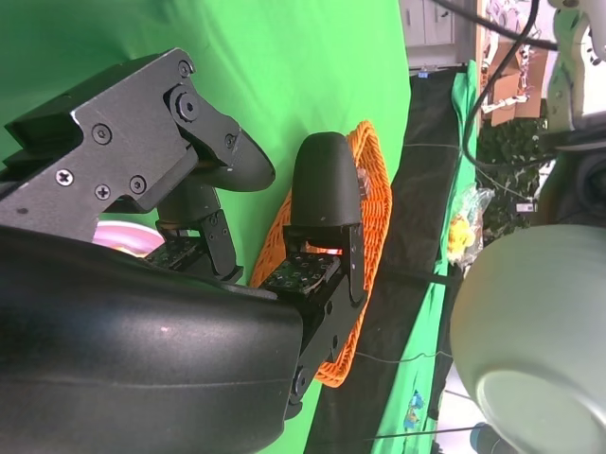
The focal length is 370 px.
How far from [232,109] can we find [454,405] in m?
1.889

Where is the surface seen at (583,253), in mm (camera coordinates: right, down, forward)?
(178, 18, 235)

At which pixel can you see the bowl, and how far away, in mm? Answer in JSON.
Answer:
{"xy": [540, 331], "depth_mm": 225}

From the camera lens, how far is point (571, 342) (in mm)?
215

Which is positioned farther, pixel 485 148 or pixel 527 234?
pixel 485 148

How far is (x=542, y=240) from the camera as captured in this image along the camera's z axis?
0.256 m

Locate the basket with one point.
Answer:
(368, 228)

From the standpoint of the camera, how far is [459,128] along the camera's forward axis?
115.1 centimetres

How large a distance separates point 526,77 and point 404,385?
208.4 cm

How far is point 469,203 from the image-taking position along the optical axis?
1097 mm

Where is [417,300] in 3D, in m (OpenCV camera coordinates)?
(0.287, 0.195, 0.962)

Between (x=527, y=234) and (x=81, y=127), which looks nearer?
(x=81, y=127)

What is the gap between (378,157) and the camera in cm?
48.2

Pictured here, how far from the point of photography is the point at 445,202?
105.0 cm

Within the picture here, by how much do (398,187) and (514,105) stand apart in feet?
5.368

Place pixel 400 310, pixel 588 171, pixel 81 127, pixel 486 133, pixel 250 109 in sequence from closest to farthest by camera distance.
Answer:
1. pixel 81 127
2. pixel 588 171
3. pixel 250 109
4. pixel 400 310
5. pixel 486 133

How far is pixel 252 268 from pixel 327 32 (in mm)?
337

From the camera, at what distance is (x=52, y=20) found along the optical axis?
209 millimetres

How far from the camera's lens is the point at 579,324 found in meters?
0.215
